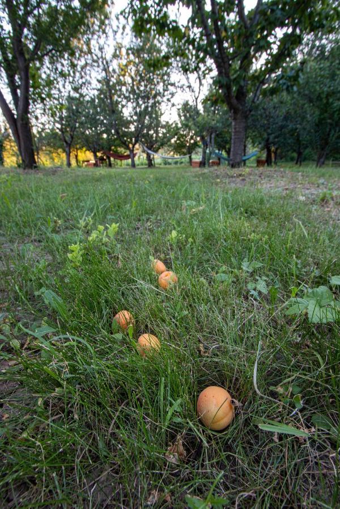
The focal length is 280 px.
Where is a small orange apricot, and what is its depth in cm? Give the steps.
Pixel: (215, 408)
Edge pixels: (211, 385), (219, 429)
Apparent size = sqrt((219 - 211)^2 + (429 - 385)^2) = 45 px
Real size: about 5.0 cm
Depth = focal length * real size / apparent size = 280 * 5.0 / 45 = 31.1 cm
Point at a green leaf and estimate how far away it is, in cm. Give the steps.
Pixel: (283, 428)
Edge pixels: (258, 424), (309, 434)
Apparent size = sqrt((309 - 258)^2 + (434 - 424)^2) = 52 px
Real size: about 5.4 cm
Depth = focal length * real size / apparent size = 280 * 5.4 / 52 = 29.1 cm
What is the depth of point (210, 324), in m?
0.380
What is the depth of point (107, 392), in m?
0.327
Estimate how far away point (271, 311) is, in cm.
39.4
